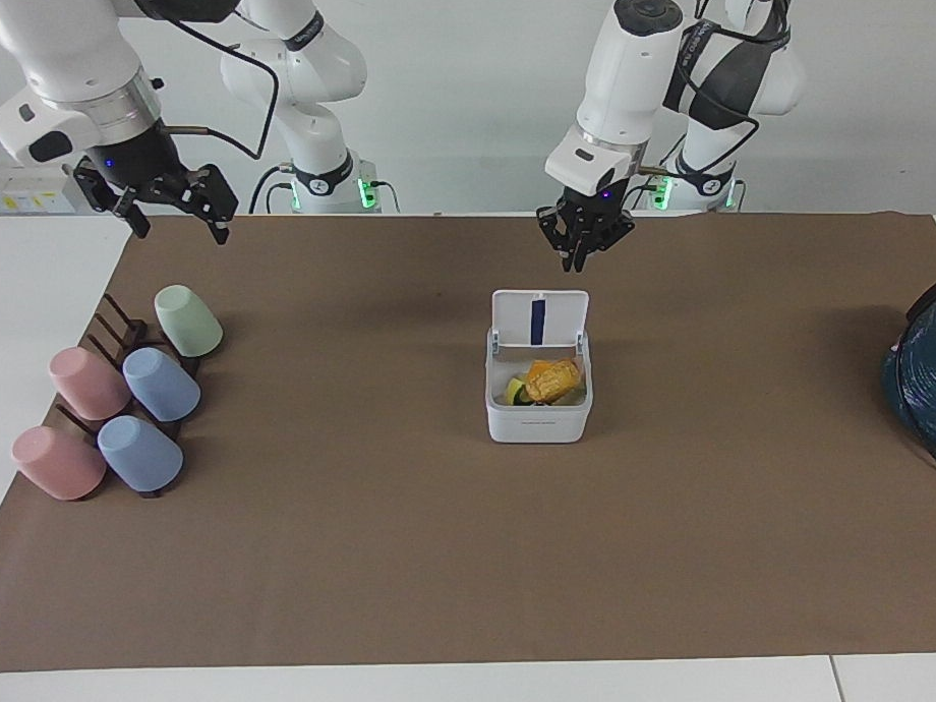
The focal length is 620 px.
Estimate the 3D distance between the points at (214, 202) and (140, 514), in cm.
49.6
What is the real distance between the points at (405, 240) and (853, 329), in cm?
82.7
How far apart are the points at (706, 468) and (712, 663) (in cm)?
26.5
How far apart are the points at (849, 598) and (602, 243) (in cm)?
57.5
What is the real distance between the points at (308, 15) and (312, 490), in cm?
76.7
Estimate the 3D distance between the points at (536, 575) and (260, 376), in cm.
53.8
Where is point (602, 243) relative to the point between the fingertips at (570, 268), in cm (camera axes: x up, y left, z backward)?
2.8, -4.0, 4.5
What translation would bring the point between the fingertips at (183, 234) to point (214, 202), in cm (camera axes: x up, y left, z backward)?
2.3, -6.7, 6.5
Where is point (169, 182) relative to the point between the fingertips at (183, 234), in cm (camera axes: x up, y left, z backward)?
3.9, -3.2, 8.5
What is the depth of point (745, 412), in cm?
99.1
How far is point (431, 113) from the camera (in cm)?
177.5
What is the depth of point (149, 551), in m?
0.84
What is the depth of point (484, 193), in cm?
203.8
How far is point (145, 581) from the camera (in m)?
0.82
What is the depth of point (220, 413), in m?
0.97
